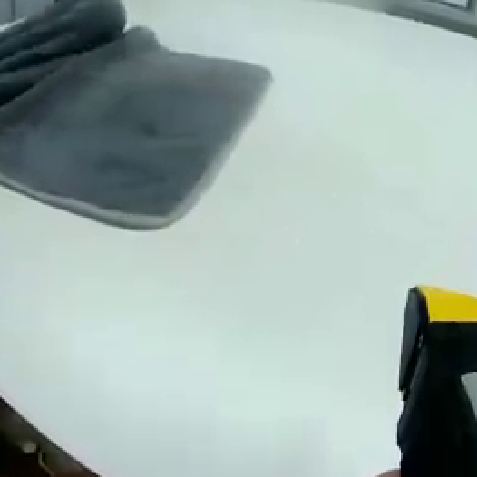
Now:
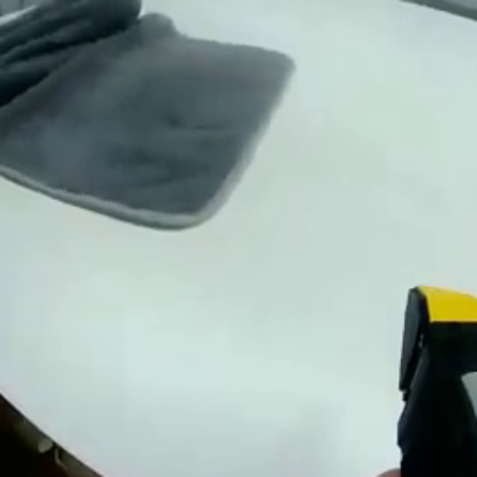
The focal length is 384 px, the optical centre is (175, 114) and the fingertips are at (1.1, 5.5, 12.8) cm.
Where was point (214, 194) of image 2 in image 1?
[185, 198]
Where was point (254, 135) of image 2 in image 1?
[226, 144]
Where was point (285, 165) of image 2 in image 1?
[255, 172]
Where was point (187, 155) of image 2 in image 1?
[161, 161]
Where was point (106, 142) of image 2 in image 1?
[84, 149]
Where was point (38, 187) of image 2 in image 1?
[23, 190]
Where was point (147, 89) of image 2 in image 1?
[128, 100]
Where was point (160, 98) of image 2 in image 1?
[139, 109]
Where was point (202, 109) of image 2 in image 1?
[178, 119]
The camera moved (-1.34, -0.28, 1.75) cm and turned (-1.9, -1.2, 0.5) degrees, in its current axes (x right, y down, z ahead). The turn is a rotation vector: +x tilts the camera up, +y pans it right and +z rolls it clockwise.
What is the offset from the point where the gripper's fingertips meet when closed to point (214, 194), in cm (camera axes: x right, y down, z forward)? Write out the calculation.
Same point in image 1: (185, 198)
Lens distortion: too large to triangulate
Depth by eye ~ 24.7 cm
Right of the camera = (x - centre x) * depth / focal length = (214 - 175) * 24.7 / 384 = 2.5 cm
Down from the camera = (y - centre y) * depth / focal length = (194 - 114) * 24.7 / 384 = 5.1 cm
Offset = (right, down, depth) - fingertips = (2.5, 5.1, 24.7) - (1.1, 5.5, 12.8) = (1.4, -0.4, 11.9) cm
Would closing now pinch that exact spot? no
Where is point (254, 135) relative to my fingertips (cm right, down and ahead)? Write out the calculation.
Same point in image 1: (226, 144)
Lens distortion: small
Corrected for the turn = (226, 144) rotated by (1.9, 1.2, -0.5) degrees = (234, 131)
Disparity in x = 234 - 254 = -20 px
Pixels from centre = 234 - 175 = 59 px
Depth = (focal length * move right - pixels from centre * move ahead) / disparity = (384 * (-1.34) - 59 * 1.75) / (-20) = (-514.56 - 103.25) / (-20) = -617.81 / (-20) = 30.9 cm
Right of the camera = (x - centre x) * depth / focal length = (254 - 175) * 30.9 / 384 = 6.4 cm
Down from the camera = (y - centre y) * depth / focal length = (135 - 114) * 30.9 / 384 = 1.7 cm
Offset = (right, down, depth) - fingertips = (6.4, 1.7, 30.9) - (1.1, 5.5, 12.8) = (5.3, -3.8, 18.1) cm
Would closing now pinch that exact spot? no
